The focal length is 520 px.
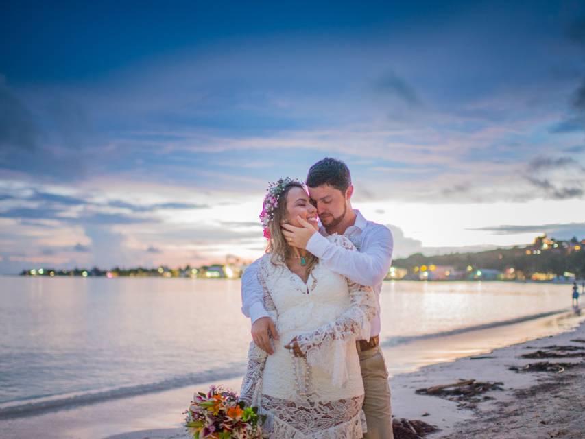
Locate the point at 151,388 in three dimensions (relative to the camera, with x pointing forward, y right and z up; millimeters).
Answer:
(15696, -4262, -5104)

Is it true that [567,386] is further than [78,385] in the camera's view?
No

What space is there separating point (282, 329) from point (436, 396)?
791 centimetres

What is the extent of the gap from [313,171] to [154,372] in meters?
17.3

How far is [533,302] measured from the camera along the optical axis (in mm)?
55095

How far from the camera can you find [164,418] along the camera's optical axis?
1112cm

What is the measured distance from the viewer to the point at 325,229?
13.4 feet

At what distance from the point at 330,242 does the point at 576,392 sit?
295 inches

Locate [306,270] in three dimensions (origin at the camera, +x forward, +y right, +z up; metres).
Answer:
(3.43, 0.09, -0.34)

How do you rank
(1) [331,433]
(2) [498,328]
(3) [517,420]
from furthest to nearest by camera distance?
(2) [498,328]
(3) [517,420]
(1) [331,433]

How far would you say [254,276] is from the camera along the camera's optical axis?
11.8 feet

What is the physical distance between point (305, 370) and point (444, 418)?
5.95m

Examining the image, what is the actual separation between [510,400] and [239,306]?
53306mm

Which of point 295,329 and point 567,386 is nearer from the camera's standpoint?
point 295,329

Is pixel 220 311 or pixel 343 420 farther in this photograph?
pixel 220 311

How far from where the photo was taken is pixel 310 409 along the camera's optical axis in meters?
3.28

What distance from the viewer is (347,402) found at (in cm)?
335

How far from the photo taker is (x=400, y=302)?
64.7m

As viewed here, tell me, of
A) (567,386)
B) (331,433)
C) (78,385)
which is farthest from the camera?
(78,385)

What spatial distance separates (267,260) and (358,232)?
768 mm

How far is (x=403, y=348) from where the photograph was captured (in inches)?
882

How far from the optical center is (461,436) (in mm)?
6982

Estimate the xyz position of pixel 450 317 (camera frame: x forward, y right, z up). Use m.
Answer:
(40.96, 12.52, -7.78)
